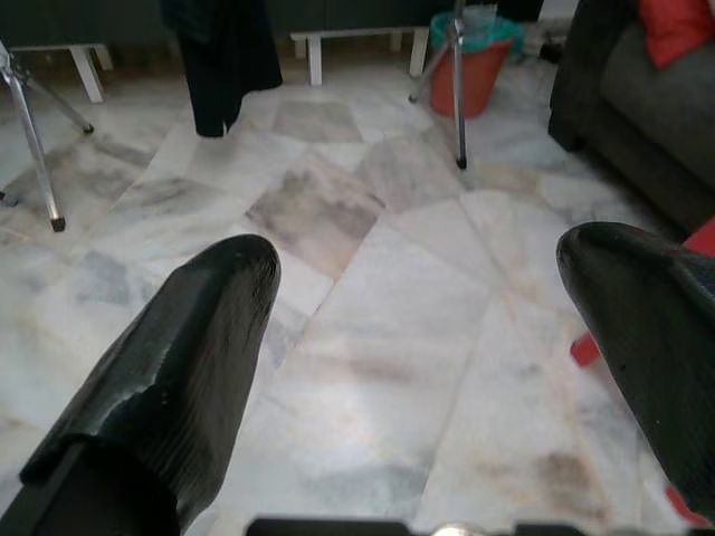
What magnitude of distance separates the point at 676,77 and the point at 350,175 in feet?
2.427

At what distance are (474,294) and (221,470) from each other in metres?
0.923

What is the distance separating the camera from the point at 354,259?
3.277ft

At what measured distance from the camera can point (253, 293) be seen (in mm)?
84

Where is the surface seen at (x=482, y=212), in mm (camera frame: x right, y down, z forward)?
(311, -126, 1127)

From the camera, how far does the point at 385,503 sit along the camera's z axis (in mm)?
702

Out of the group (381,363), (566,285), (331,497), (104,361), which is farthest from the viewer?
(381,363)

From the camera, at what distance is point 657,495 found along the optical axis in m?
0.733

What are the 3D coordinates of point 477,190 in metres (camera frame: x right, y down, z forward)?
(0.316, -0.192, 1.188)

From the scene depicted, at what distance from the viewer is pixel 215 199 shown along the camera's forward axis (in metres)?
1.114

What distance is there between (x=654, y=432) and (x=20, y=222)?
49.85 inches

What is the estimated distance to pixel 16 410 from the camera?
764 millimetres

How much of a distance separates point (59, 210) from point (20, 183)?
0.712 feet

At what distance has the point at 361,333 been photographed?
88.1 cm

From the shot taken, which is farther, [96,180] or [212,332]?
[96,180]

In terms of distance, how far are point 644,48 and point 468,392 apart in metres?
0.829

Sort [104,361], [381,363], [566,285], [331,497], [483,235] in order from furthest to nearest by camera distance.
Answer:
[483,235] → [381,363] → [331,497] → [566,285] → [104,361]

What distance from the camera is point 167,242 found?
100.4 cm

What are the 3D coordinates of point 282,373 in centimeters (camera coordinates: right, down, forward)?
(-13.8, 20.1, 82.1)

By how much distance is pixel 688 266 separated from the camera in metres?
0.070

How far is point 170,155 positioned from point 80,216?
288mm

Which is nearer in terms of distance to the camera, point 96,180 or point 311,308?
point 311,308

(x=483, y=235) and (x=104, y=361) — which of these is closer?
(x=104, y=361)
